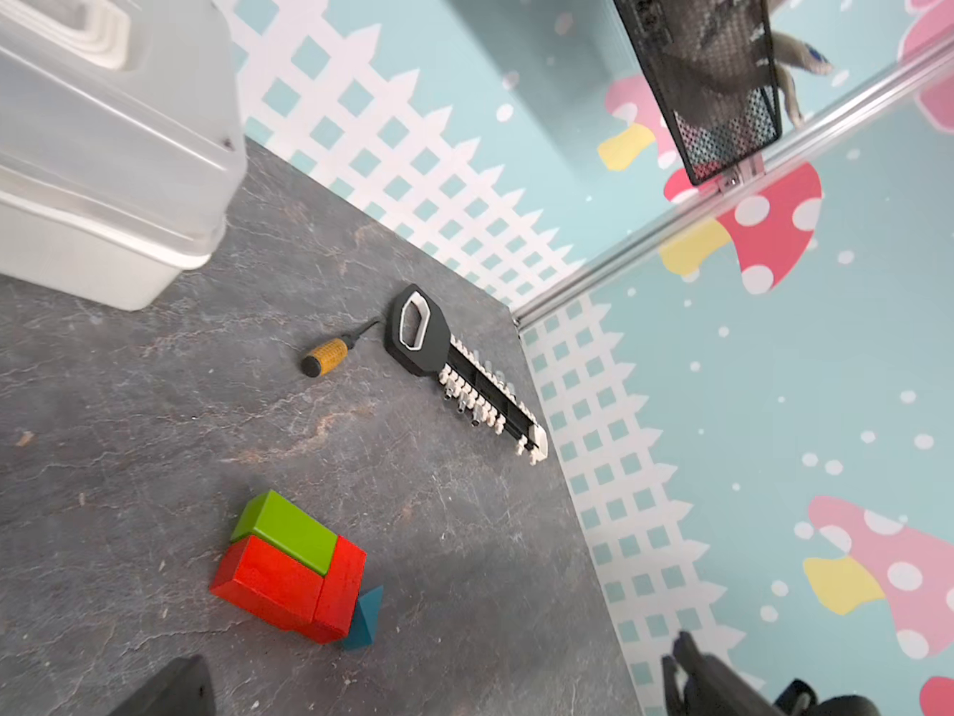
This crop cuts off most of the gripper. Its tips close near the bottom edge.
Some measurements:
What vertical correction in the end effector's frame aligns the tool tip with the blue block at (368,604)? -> Down: 177 millimeters.
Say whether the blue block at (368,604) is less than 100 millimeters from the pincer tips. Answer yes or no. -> No.
